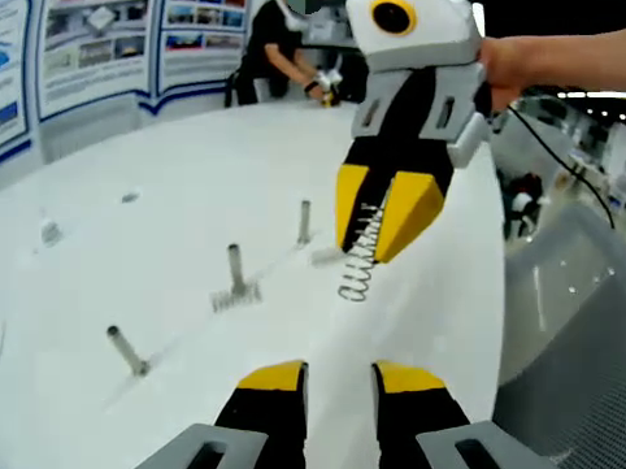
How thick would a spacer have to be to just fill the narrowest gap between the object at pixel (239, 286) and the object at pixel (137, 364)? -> 117 mm
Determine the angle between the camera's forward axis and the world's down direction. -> 56°
